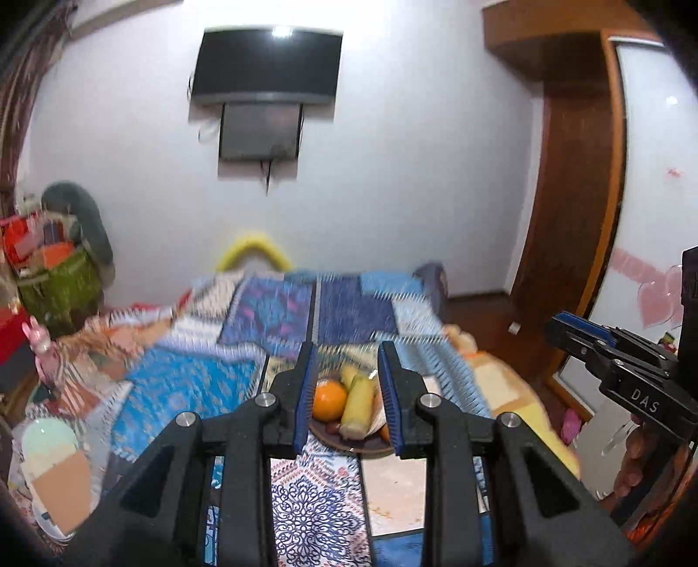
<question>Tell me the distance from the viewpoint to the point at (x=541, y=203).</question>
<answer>1.702 meters.</answer>
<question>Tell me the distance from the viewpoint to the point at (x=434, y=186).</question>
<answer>1.555 meters.</answer>
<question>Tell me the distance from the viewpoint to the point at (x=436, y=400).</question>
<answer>0.078 meters.</answer>
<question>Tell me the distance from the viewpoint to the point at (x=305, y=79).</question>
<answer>1.026 meters.</answer>
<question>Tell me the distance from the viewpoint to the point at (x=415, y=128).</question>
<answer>1.358 meters.</answer>
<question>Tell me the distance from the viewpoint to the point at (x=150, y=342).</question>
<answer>0.615 meters.</answer>
